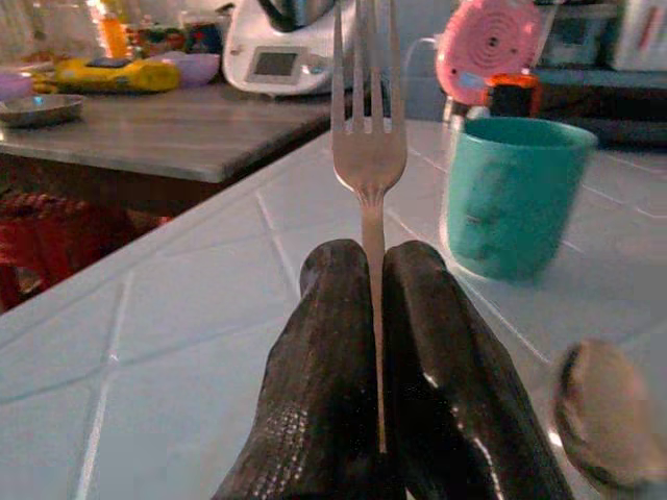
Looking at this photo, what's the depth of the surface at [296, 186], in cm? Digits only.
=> 43.1
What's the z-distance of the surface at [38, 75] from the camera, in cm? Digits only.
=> 93.3
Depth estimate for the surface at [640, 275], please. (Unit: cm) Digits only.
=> 27.9
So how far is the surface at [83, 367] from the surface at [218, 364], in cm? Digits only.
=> 6.6
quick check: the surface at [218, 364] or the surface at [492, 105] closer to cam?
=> surface at [218, 364]
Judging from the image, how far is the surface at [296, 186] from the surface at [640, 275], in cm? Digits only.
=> 29.6
